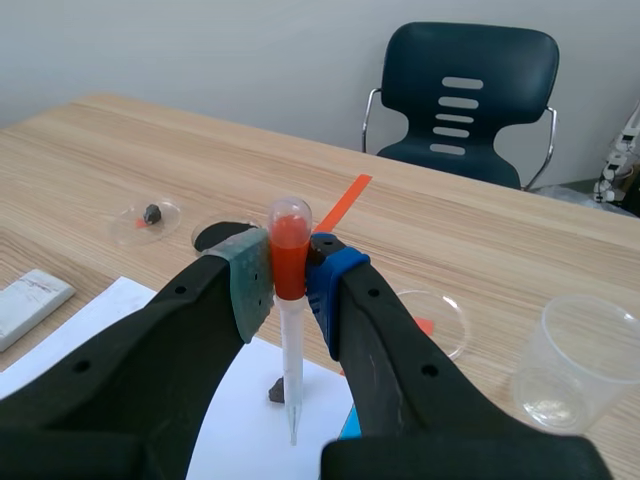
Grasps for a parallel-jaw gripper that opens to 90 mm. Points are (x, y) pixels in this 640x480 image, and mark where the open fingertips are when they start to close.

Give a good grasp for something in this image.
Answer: [[141, 211], [166, 224]]

